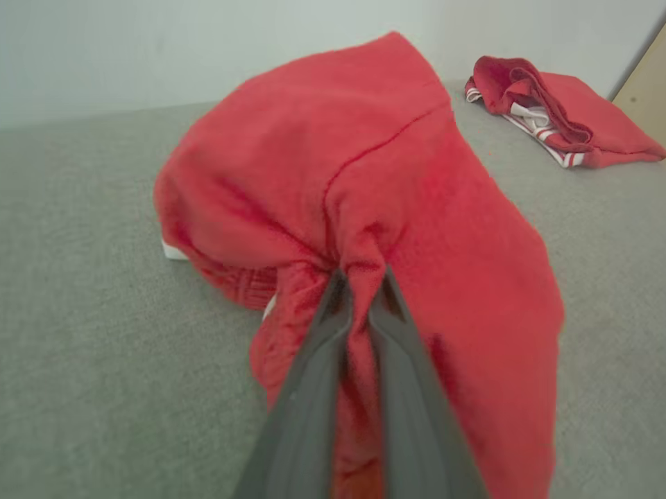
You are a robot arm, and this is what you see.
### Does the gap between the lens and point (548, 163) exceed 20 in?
No

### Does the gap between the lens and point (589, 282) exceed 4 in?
Yes

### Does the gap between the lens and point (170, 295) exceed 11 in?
No

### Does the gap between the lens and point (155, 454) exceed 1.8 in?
Yes

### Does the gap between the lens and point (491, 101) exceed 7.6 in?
Yes

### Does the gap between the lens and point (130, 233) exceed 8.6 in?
No

